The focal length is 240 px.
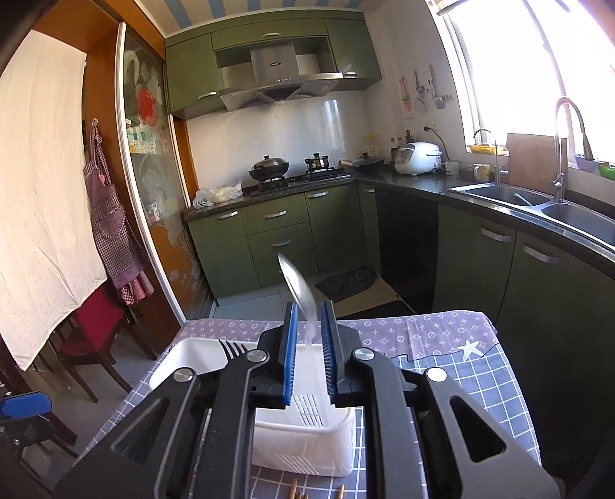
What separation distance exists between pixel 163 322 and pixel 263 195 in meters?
1.084

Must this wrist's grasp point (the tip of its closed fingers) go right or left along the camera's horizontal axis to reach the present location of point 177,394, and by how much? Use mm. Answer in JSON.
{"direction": "left", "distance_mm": 40}

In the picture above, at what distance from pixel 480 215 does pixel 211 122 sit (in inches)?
84.18

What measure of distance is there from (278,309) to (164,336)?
2.778ft

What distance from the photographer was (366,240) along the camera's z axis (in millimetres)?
1807

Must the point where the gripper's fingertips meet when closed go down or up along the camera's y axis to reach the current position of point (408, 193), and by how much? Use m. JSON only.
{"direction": "up", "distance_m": 0.327}

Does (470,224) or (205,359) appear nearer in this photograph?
(205,359)

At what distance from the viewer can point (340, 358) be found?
0.078 m

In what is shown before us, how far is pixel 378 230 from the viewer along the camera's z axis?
1.524 meters

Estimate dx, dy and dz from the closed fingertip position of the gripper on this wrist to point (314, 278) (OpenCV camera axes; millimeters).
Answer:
(70, 165, 1800)

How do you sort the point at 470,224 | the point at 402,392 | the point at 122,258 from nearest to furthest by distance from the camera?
the point at 402,392
the point at 470,224
the point at 122,258

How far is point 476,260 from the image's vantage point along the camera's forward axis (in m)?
0.684

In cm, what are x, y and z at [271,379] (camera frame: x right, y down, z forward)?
(-1.1, 4.2, 7.0)

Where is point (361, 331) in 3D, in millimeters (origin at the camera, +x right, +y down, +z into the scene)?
(92, 128, 364)

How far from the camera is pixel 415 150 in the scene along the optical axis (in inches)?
49.80

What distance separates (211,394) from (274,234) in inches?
65.60

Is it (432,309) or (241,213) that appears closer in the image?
(432,309)

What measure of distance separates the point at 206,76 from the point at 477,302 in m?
2.195

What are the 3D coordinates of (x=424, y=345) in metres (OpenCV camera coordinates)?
(0.178, 0.137, 0.303)

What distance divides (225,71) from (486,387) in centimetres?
251.7

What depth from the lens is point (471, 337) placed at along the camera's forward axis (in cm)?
28.2

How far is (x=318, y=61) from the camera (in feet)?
5.562

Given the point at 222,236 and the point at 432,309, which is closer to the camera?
the point at 432,309

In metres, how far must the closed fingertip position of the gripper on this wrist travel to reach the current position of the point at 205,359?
0.112

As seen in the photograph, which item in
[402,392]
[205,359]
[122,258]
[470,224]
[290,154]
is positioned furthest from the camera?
[290,154]

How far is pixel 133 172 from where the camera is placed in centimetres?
88.6

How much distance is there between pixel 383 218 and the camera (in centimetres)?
140.3
